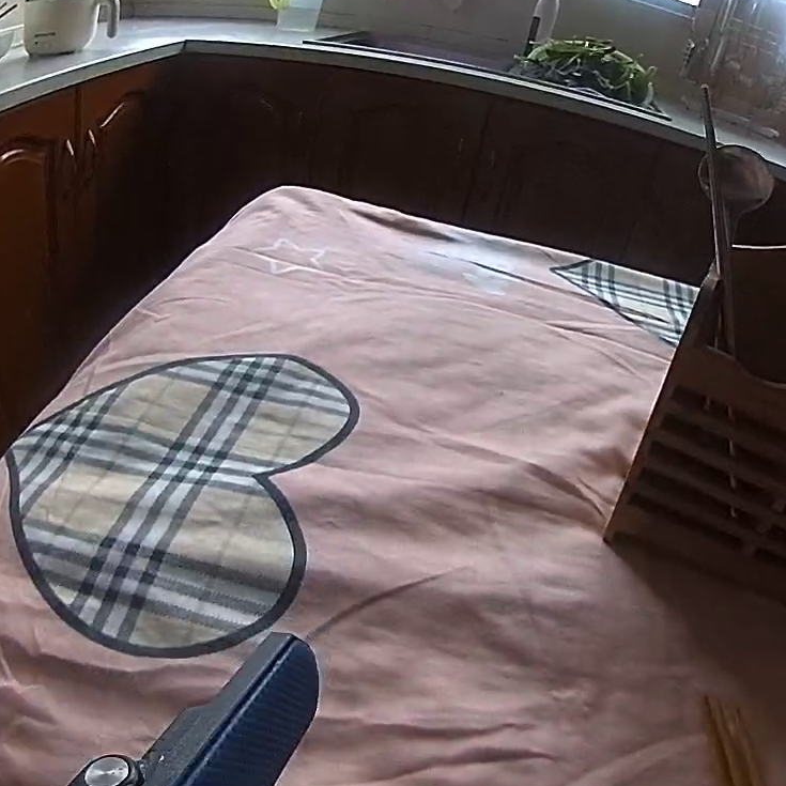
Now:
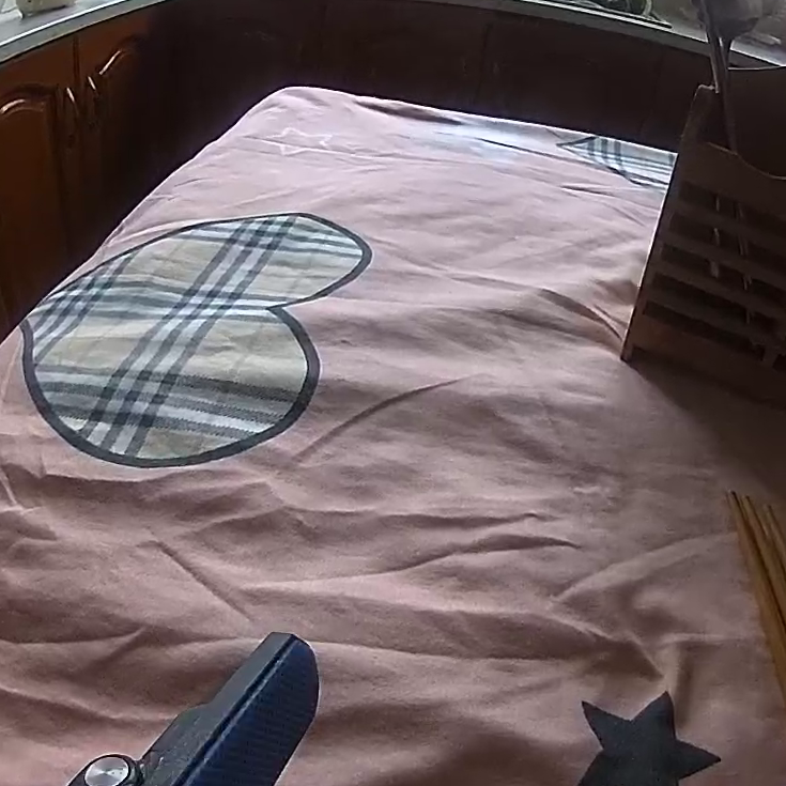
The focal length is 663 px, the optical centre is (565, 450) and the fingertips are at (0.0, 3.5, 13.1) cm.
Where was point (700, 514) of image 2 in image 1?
[672, 717]
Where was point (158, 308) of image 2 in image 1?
[144, 462]
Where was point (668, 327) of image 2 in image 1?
[652, 517]
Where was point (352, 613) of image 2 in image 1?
out of view
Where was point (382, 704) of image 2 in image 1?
out of view
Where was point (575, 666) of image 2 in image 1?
out of view
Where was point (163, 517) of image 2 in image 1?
[158, 711]
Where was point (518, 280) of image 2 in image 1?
[504, 449]
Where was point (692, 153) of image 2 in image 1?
[688, 356]
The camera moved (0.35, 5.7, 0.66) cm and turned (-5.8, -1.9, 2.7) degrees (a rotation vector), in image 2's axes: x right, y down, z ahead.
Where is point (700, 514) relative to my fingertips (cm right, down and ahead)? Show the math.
Same point in image 1: (672, 717)
Lens distortion: too large to triangulate
Depth by eye ≈ 25.9 cm
Right of the camera = (x − centre x) × depth ÷ focal length = (700 − 565) × 25.9 ÷ 663 = 5.3 cm
Down from the camera = (y − centre y) × depth ÷ focal length = (514 − 450) × 25.9 ÷ 663 = 2.5 cm
From the fingertips = (right, down, depth) − fingertips = (5.3, 2.5, 25.9) − (0.0, 3.5, 13.1) = (5.3, -1.0, 12.8) cm
Would closing now pinch that exact spot? no
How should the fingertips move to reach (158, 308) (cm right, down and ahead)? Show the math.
Same point in image 1: (144, 462)
Lens distortion: too large to triangulate
Depth by eye ≈ 27.3 cm
Right of the camera ≈ -19.8 cm
Down from the camera ≈ -6.9 cm
From the fingertips = (right, down, depth) − fingertips = (-19.8, -6.9, 27.3) − (0.0, 3.5, 13.1) = (-19.8, -10.4, 14.2) cm
Would closing now pinch that exact spot? no
